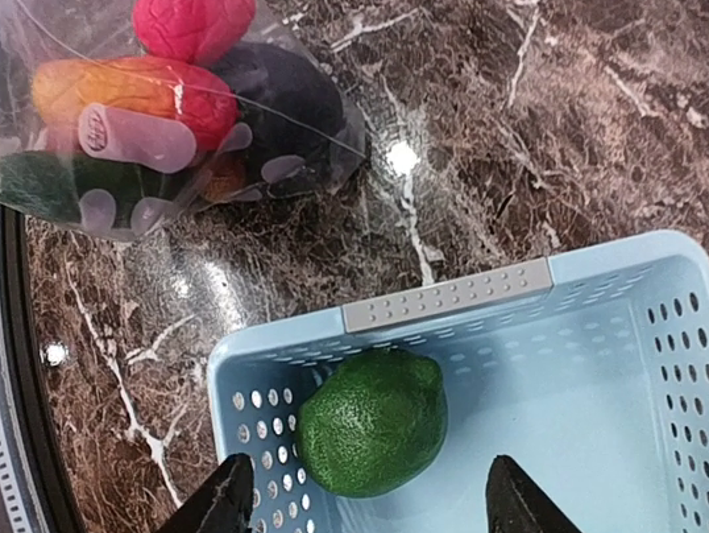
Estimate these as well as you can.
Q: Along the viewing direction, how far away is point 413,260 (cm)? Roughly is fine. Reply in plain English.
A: The estimated depth of point 413,260 from the camera is 25 centimeters.
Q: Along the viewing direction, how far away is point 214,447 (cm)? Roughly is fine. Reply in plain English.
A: The estimated depth of point 214,447 from the camera is 27 centimeters.
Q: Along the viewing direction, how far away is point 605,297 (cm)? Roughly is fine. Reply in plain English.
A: The estimated depth of point 605,297 from the camera is 20 centimeters.
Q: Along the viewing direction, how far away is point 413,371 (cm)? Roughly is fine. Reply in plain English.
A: The estimated depth of point 413,371 from the camera is 19 centimeters.
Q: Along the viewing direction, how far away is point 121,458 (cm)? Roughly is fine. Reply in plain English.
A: The estimated depth of point 121,458 from the camera is 28 centimeters.
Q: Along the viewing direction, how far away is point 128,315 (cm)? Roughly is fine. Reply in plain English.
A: The estimated depth of point 128,315 from the camera is 31 centimeters.
